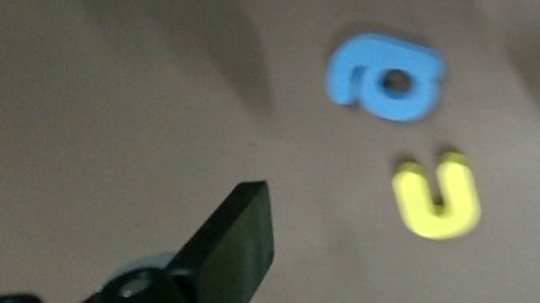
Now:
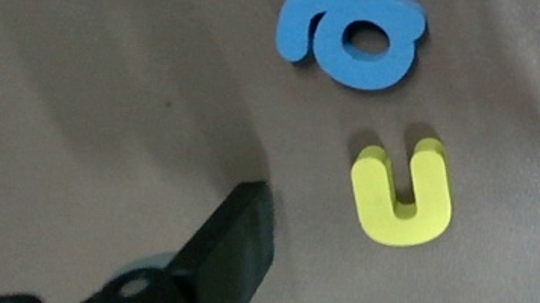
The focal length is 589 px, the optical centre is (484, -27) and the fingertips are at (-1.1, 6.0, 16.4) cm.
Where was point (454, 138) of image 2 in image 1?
[475, 152]
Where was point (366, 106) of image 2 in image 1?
[402, 133]
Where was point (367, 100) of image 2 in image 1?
[403, 128]
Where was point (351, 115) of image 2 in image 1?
[390, 140]
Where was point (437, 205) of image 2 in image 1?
[465, 204]
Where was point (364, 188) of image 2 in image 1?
[406, 195]
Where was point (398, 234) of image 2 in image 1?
[436, 229]
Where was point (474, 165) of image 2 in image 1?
[494, 173]
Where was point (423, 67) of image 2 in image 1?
[446, 101]
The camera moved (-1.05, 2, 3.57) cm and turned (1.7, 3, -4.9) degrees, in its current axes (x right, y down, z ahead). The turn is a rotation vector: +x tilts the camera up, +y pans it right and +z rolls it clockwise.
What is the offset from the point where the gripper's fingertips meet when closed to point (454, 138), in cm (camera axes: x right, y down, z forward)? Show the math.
In image 1: (475, 152)
Lens distortion: small
With the camera's turn undone = (475, 152) rotated by (-1.7, -3, 4.9) degrees = (428, 169)
Parallax in y = 169 − 138 = 31 px
Pixels from centre = 169 − (-27) = 196 px
Depth = (focal length × move down − pixels from centre × move ahead) ÷ parallax = (589 × 2 − 196 × 3.57) ÷ 31 = (1178 − 699.72) ÷ 31 = 478.28 ÷ 31 = 15.4 cm
Right of the camera = (x − centre x) × depth ÷ focal length = (454 − 484) × 15.4 ÷ 589 = -0.8 cm
Down from the camera = (y − centre y) × depth ÷ focal length = (138 − (-27)) × 15.4 ÷ 589 = 4.3 cm
From the fingertips = (right, down, depth) − fingertips = (-0.8, 4.3, 15.4) − (-1.1, 6.0, 16.4) = (0.3, -1.7, -1.0) cm
Would closing now pinch that exact spot? maybe
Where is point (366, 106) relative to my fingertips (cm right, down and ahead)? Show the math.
In image 1: (402, 133)
Lens distortion: small
With the camera's turn undone = (402, 133) rotated by (-1.7, -3, 4.9) degrees = (355, 144)
Parallax in y = 144 − 106 = 38 px
Pixels from centre = 144 − (-27) = 171 px
Depth = (focal length × move down − pixels from centre × move ahead) ÷ parallax = (589 × 2 − 171 × 3.57) ÷ 38 = (1178 − 610.47) ÷ 38 = 567.53 ÷ 38 = 14.9 cm
Right of the camera = (x − centre x) × depth ÷ focal length = (366 − 484) × 14.9 ÷ 589 = -3.0 cm
Down from the camera = (y − centre y) × depth ÷ focal length = (106 − (-27)) × 14.9 ÷ 589 = 3.4 cm
From the fingertips = (right, down, depth) − fingertips = (-3.0, 3.4, 14.9) − (-1.1, 6.0, 16.4) = (-1.9, -2.6, -1.5) cm
Would closing now pinch that exact spot? no
